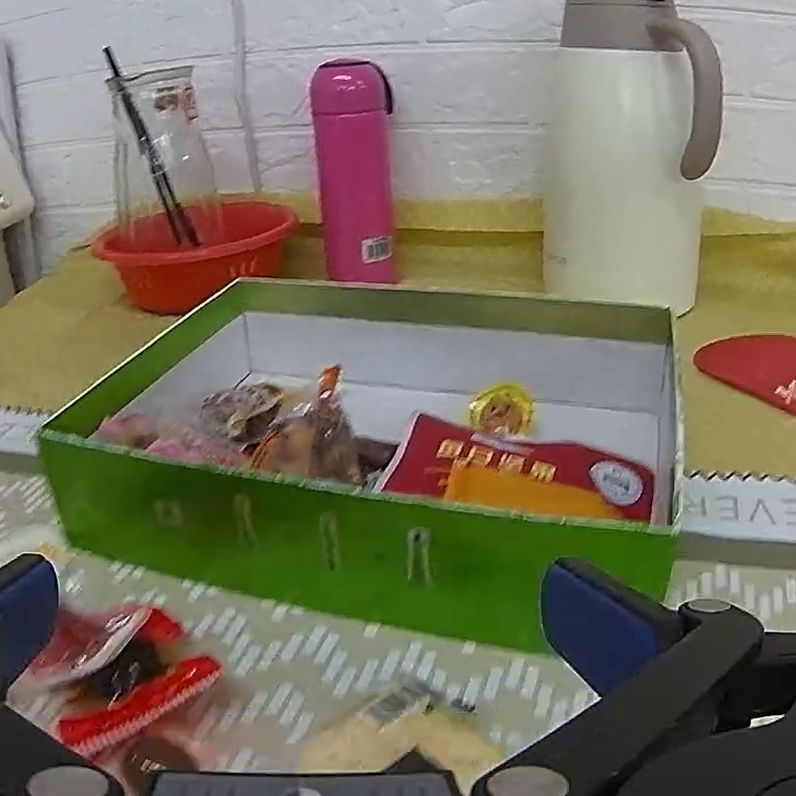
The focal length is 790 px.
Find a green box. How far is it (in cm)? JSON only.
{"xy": [354, 537], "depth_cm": 29.1}
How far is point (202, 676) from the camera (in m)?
0.265
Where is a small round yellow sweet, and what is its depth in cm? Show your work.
Position in the image: (499, 409)
Endpoints: (465, 410), (535, 410)
Span in the image = 535 - 465 = 70 px
Physical span ≈ 3.9 cm
Distance from the camera = focal length · physical span / span in the image = 790 · 3.9 / 70 = 44.0 cm
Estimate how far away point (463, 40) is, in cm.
63.7
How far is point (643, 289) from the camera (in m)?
0.555
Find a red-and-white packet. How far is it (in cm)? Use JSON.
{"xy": [132, 693], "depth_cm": 27.2}
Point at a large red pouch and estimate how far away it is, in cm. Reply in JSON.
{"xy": [522, 468], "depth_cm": 34.5}
